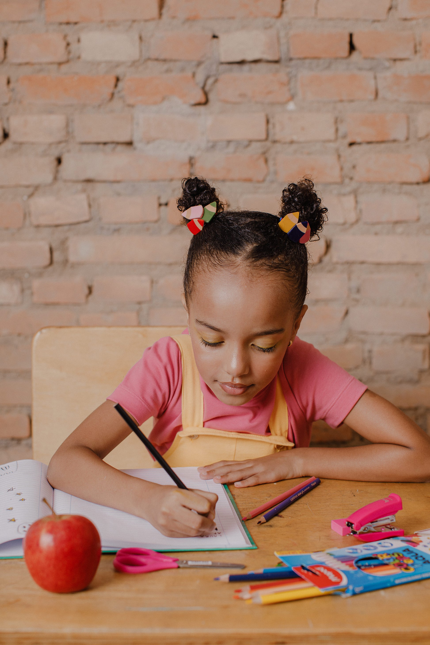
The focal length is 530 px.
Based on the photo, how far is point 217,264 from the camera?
90cm

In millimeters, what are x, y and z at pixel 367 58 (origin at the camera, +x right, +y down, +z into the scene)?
(417, -722, 1439)

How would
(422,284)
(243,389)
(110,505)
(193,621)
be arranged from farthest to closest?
(422,284)
(243,389)
(110,505)
(193,621)

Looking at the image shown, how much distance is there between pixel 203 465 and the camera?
101 cm

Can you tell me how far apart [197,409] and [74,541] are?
1.79 feet

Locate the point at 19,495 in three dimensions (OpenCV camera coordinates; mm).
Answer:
(-272, 241, 733)

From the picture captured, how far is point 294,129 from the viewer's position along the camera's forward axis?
145cm

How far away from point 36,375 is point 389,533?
85 centimetres

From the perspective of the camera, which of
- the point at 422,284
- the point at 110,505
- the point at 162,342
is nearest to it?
the point at 110,505

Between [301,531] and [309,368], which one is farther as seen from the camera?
[309,368]

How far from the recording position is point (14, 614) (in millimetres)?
474

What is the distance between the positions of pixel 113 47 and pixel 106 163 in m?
0.31

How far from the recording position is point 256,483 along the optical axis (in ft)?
2.75

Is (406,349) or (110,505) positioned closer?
(110,505)

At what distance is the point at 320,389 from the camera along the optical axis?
1.08 m

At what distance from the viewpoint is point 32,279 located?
4.85ft

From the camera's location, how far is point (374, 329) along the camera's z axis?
4.91 ft

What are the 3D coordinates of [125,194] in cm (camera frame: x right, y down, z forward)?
(-25, -36, 146)

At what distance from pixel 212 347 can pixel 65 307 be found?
740mm

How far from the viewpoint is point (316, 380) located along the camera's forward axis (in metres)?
1.08

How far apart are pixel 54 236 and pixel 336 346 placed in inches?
33.6

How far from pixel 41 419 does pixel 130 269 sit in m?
0.49

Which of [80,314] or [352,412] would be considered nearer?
[352,412]
